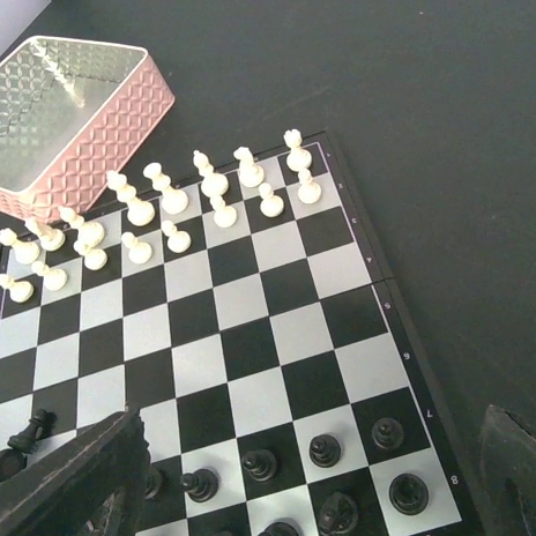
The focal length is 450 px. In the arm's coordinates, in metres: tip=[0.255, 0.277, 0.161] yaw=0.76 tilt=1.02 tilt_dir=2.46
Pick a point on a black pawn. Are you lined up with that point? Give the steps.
Black pawn: pixel (388, 436)
Going straight down, the gripper lands at: (371, 500)
Error right in the image: about 0.011 m
Error up in the image: about 0.027 m
Image right, in the arm's axes = (cos(yaw), sin(yaw)) = (cos(0.76), sin(0.76)) = (0.725, 0.689)
Image up, in the arm's axes = (-sin(yaw), cos(yaw)) = (-0.689, 0.725)
Move = error right * image right + error up * image up = 0.011 * (0.725, 0.689) + 0.027 * (-0.689, 0.725) = (-0.011, 0.027) m
Target = tip + move = (0.255, 0.277) + (-0.011, 0.027) = (0.244, 0.304) m
Length of the move = sqrt((-0.011)^2 + 0.027^2) = 0.029 m
Lined up (within 0.02 m)? 0.029 >= 0.02, so no
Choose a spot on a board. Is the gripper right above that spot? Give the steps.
Board: pixel (265, 337)
Going straight down, the gripper lands at: (371, 500)
Error right in the image: about -0.055 m
Error up in the image: about 0.086 m
Image right, in the arm's axes = (cos(yaw), sin(yaw)) = (cos(0.76), sin(0.76)) = (0.725, 0.689)
Image up, in the arm's axes = (-sin(yaw), cos(yaw)) = (-0.689, 0.725)
Move = error right * image right + error up * image up = -0.055 * (0.725, 0.689) + 0.086 * (-0.689, 0.725) = (-0.099, 0.024) m
Target = tip + move = (0.255, 0.277) + (-0.099, 0.024) = (0.156, 0.301) m
Length of the move = sqrt((-0.099)^2 + 0.024^2) = 0.102 m
Lined up (within 0.02 m)? 0.102 >= 0.02, so no
